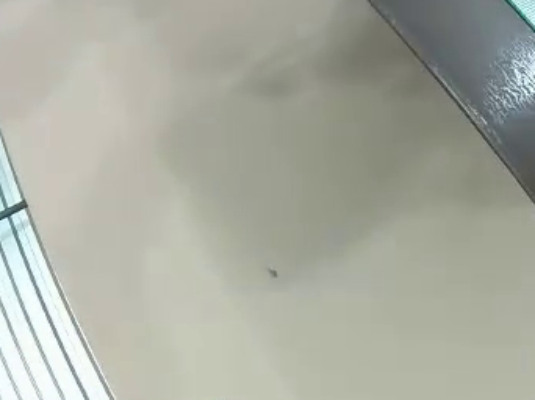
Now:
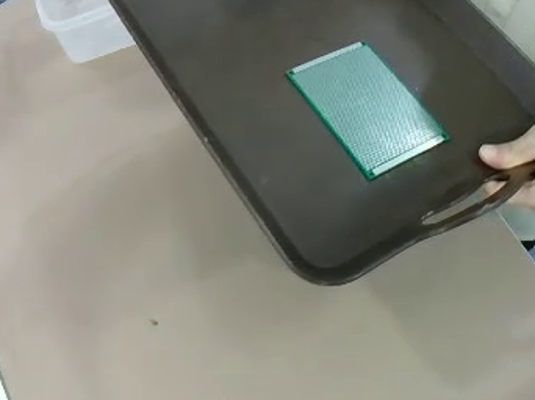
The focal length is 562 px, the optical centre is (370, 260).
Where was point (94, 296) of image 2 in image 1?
[194, 246]
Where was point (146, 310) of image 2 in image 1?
[259, 258]
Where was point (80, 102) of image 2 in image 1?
[150, 21]
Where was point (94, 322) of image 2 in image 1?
[197, 277]
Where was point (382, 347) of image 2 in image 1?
out of view
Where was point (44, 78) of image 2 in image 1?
out of view
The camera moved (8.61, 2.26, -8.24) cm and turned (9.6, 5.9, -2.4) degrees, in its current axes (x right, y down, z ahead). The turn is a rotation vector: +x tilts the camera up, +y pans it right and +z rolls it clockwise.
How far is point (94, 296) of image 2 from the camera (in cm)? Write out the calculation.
Match in image 1: (194, 246)
Lens distortion: too large to triangulate
Depth by eye ≈ 56.3 cm
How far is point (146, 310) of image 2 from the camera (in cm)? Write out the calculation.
Match in image 1: (259, 258)
Lens distortion: too large to triangulate
Depth by eye ≈ 56.7 cm
